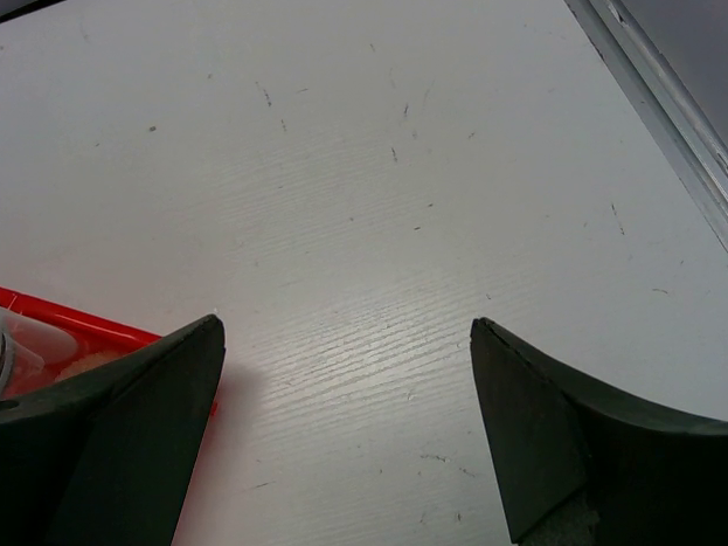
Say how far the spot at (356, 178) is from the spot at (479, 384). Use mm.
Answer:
261
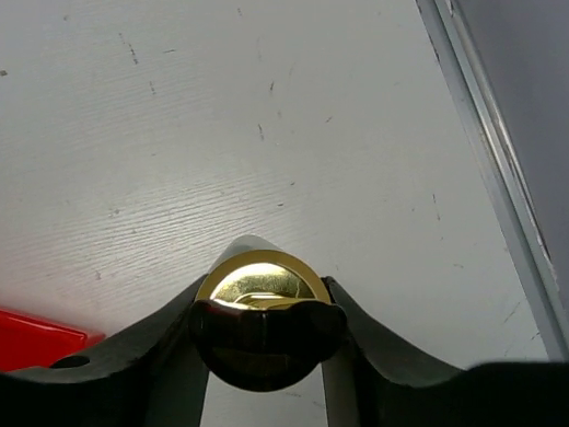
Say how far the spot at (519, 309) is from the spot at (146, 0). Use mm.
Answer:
445
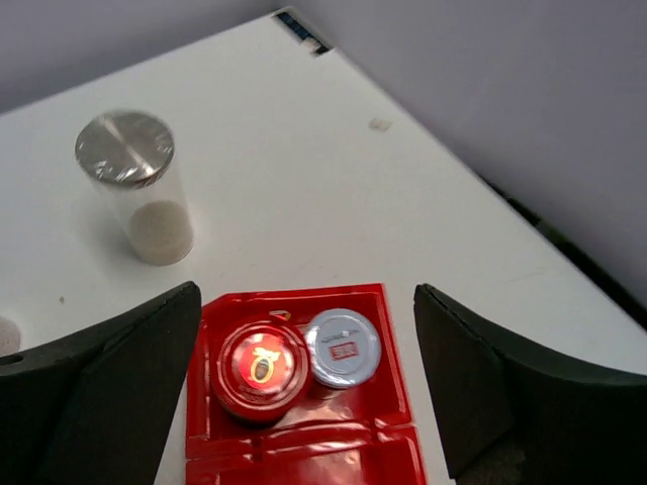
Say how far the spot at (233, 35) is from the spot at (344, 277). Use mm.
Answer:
414
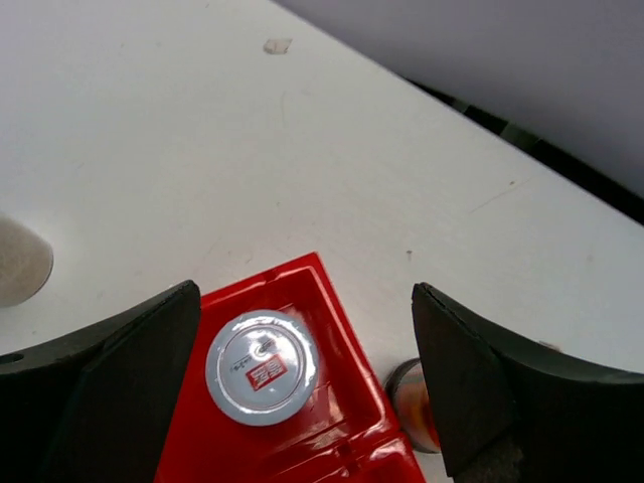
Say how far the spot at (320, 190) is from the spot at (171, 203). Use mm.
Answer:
133
